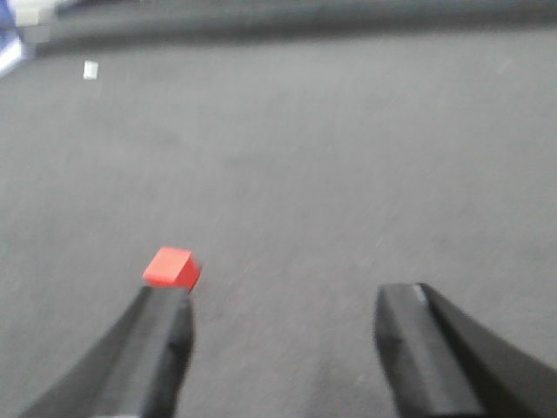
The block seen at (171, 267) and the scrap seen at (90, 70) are 0.704 meters apart.
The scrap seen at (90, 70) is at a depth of 0.949 meters.
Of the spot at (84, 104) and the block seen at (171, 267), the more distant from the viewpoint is the spot at (84, 104).
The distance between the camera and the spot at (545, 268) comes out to 0.400 meters.
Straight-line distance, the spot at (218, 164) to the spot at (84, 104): 0.372 meters.
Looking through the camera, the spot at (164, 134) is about 0.690 meters away.
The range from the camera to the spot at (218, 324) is 0.402 meters.
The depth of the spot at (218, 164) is 0.606 meters.
